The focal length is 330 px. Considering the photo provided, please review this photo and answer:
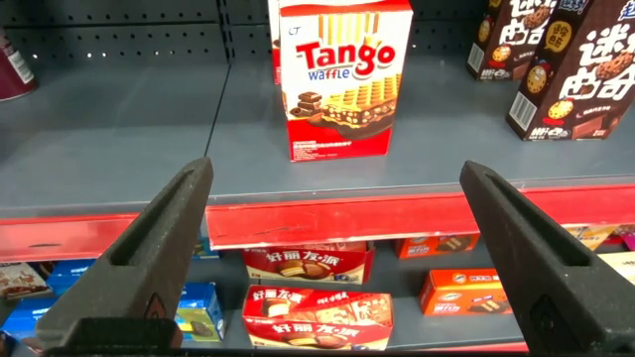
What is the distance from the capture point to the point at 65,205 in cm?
27.6

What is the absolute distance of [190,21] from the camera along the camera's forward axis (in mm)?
437

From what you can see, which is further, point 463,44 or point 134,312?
point 463,44

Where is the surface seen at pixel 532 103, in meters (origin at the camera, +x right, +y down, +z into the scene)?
(0.213, -0.074, 0.313)

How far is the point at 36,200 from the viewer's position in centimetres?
28.0

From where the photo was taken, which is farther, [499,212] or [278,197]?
[278,197]

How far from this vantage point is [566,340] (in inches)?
2.77

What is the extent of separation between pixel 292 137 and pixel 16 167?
27.2 centimetres

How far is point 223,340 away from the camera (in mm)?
544

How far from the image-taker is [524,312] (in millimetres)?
85

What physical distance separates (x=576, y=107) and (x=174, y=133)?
403 mm

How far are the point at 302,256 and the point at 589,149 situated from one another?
44.0cm

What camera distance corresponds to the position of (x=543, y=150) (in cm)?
31.6

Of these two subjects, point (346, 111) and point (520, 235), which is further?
point (346, 111)

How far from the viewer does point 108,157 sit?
32.1 centimetres

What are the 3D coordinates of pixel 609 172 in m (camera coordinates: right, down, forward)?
(0.268, -0.006, 0.290)

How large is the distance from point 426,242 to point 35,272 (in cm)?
74.5
